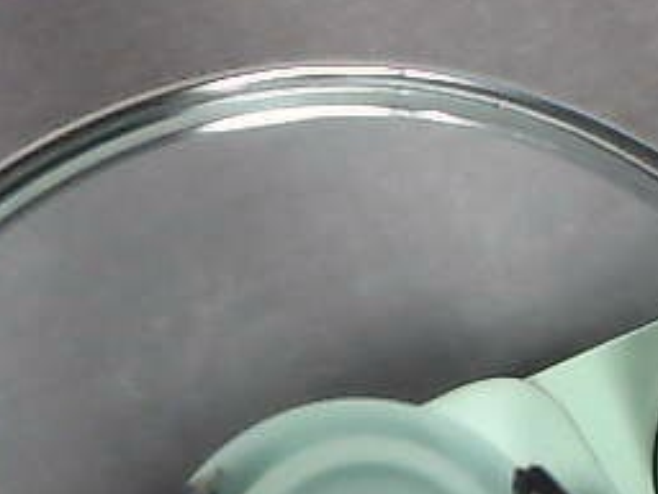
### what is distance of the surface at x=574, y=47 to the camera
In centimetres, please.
~57.8 centimetres.

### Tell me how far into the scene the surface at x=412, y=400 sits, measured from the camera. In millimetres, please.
~496 millimetres.

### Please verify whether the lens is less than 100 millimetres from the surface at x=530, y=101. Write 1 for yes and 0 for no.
0

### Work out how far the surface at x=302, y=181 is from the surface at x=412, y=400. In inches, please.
~4.3 inches.

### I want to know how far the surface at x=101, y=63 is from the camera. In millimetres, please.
~575 millimetres.

